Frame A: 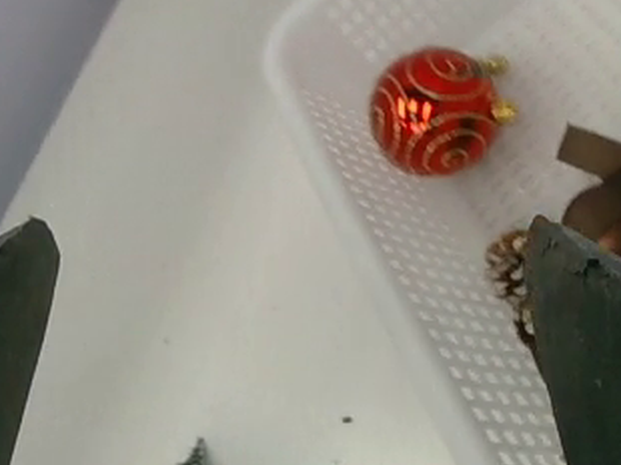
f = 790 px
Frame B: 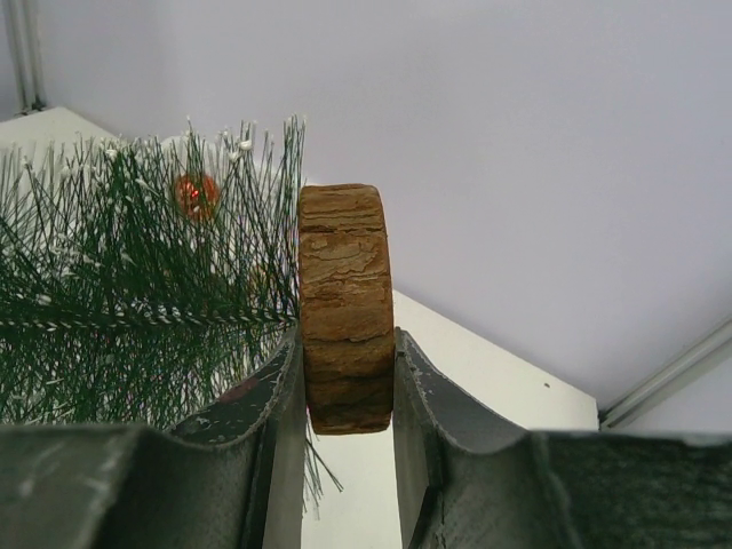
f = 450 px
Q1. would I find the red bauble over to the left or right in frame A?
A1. right

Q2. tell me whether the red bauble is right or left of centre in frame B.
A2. left

